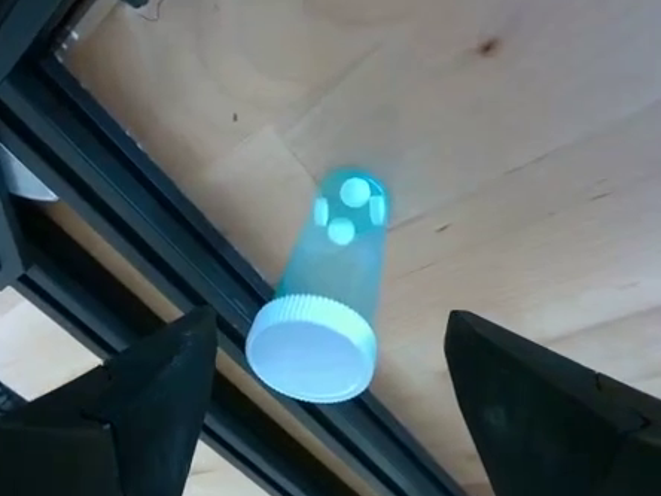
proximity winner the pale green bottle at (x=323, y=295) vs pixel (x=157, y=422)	pixel (x=157, y=422)
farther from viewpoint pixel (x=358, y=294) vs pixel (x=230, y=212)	pixel (x=230, y=212)
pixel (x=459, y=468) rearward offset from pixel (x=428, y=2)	12.4 cm
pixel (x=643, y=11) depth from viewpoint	10.1 cm
